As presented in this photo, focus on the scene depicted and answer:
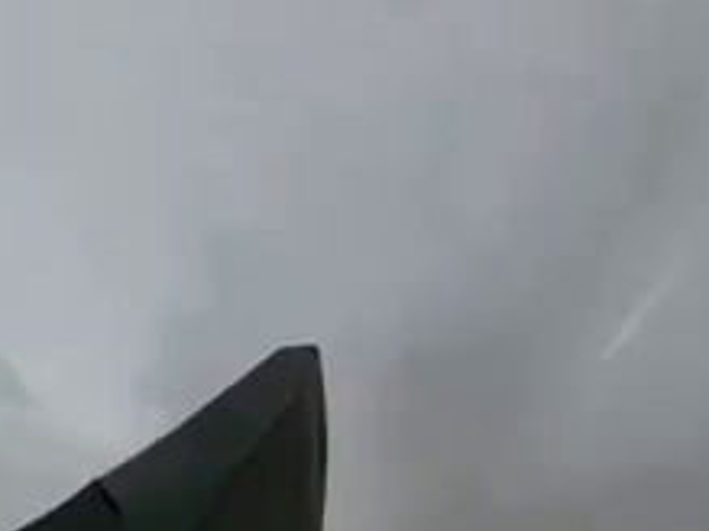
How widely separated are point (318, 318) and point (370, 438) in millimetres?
15

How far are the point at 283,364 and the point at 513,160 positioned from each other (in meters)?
0.032

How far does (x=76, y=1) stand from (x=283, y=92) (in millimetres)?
33

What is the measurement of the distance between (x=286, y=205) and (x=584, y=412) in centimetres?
4.2

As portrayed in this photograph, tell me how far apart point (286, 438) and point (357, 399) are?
37 millimetres

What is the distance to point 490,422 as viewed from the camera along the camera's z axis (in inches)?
4.56

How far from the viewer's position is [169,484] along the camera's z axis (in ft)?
0.250

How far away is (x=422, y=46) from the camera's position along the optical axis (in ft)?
0.363

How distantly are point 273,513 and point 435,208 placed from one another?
4.2cm

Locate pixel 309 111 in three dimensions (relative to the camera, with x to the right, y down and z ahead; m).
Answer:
(-0.005, -0.018, 0.120)

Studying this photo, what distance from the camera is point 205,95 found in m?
0.128

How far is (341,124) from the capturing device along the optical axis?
118 mm

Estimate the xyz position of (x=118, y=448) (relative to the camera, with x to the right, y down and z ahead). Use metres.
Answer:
(-0.032, 0.025, 0.149)

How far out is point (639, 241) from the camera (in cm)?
10.3

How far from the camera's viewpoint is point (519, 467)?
0.114 m

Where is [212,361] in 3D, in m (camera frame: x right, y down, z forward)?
(-0.018, 0.012, 0.136)

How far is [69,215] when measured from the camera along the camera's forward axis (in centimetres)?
14.5

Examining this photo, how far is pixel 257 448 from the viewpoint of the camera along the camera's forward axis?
0.082 m
